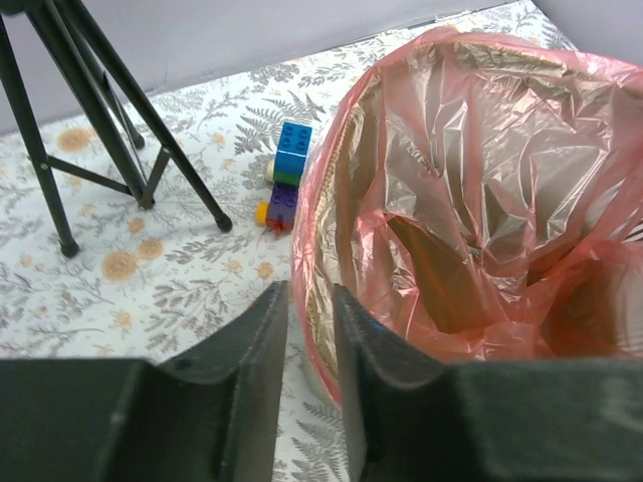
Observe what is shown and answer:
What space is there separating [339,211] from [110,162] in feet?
1.496

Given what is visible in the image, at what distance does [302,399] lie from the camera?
0.434 m

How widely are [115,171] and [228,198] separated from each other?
0.514 feet

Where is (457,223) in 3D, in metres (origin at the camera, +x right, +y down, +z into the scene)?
(0.074, -0.011, 0.203)

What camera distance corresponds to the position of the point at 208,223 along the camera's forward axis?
19.93 inches

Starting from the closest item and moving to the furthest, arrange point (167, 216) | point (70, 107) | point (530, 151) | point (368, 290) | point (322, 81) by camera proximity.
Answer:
point (368, 290) < point (530, 151) < point (167, 216) < point (70, 107) < point (322, 81)

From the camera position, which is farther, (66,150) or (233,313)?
(66,150)

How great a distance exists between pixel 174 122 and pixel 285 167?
24.6 centimetres

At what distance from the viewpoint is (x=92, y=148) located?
0.533 metres

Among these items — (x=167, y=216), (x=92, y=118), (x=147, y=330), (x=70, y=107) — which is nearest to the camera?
(x=92, y=118)

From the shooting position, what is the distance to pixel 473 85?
23.0 cm

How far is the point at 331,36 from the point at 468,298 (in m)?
0.595

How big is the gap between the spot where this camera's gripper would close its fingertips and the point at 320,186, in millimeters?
57

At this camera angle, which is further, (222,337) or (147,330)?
(147,330)

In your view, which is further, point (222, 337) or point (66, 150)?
point (66, 150)

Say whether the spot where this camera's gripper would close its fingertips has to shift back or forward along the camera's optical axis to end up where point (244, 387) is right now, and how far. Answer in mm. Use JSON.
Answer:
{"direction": "back", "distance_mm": 82}

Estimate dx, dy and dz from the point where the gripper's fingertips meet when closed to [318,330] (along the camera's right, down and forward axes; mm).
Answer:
(4, 18, 16)

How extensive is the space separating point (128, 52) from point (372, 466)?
0.591m

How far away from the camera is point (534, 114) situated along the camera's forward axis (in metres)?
0.231

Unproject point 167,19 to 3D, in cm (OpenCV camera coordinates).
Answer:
(-18.9, -29.1, 50.4)

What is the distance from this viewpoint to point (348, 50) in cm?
65.9

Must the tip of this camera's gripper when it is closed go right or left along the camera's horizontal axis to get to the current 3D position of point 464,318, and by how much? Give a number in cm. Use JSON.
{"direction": "right", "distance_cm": 7.6}

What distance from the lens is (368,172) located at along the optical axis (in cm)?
19.8

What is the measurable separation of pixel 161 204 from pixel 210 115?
0.158 meters

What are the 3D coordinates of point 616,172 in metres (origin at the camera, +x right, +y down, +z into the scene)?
(0.179, -0.043, 0.230)

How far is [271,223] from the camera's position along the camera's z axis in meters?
0.496

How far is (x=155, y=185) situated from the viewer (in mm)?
428
